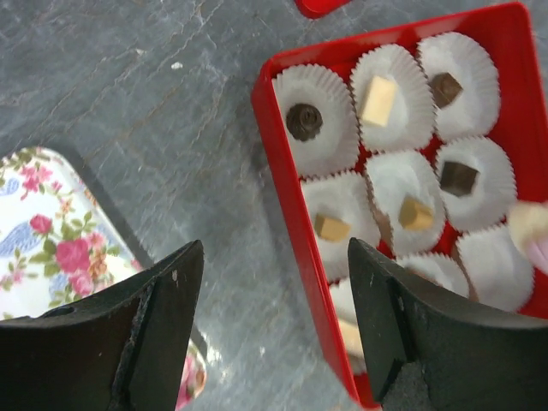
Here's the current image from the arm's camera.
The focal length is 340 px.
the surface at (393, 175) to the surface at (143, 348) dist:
10 inches
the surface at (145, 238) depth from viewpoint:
10 inches
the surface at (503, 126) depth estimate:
11 inches
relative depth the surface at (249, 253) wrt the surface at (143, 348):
7 inches
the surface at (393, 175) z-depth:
11 inches
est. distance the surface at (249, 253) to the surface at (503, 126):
9 inches
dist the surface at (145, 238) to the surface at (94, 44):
6 inches
